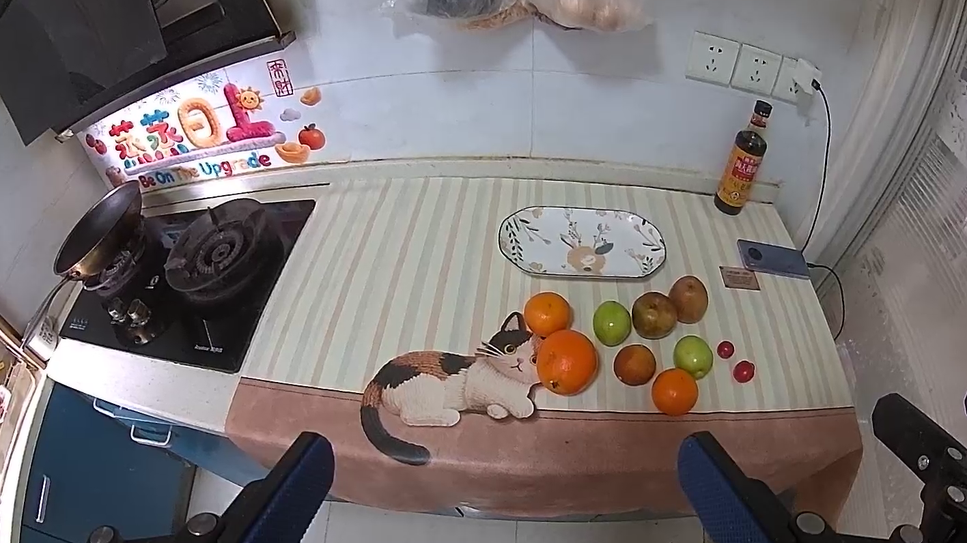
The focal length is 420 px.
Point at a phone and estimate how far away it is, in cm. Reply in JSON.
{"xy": [765, 258], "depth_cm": 66.8}
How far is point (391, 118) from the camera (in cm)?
70.8
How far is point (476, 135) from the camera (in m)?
0.738
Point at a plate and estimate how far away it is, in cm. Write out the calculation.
Location: (548, 240)
Endpoints: (498, 238), (663, 246)
Span in the image = √((663 - 498)² + (246 - 238)²) = 165 px
Physical span ≈ 27.8 cm
Distance = focal length × physical span / span in the image = 420 × 27.8 / 165 = 70.8 cm
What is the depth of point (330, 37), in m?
0.561
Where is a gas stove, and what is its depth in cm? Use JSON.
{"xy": [184, 292], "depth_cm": 60.0}
